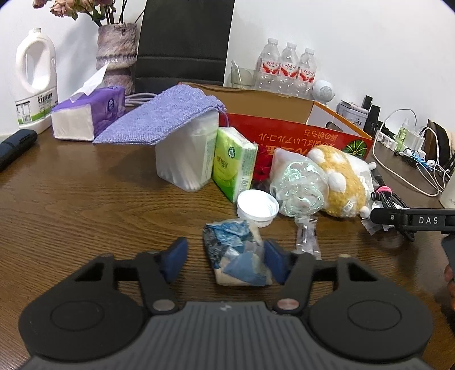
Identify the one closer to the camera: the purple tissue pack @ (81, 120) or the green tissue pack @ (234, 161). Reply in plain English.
Of the purple tissue pack @ (81, 120) and the green tissue pack @ (234, 161), the lower depth value goes to the green tissue pack.

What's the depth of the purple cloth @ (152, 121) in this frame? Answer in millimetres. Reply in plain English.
The distance between the lens and the purple cloth @ (152, 121) is 173 mm.

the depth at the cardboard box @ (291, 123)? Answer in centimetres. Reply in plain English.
The z-distance from the camera to the cardboard box @ (291, 123) is 25.5 cm.

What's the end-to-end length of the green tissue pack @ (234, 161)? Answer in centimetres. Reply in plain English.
Based on the photo, the length of the green tissue pack @ (234, 161) is estimated at 6.8 cm.

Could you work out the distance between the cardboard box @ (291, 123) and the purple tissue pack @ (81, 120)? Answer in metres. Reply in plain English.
The purple tissue pack @ (81, 120) lies at a distance from the cardboard box @ (291, 123) of about 0.315 m.

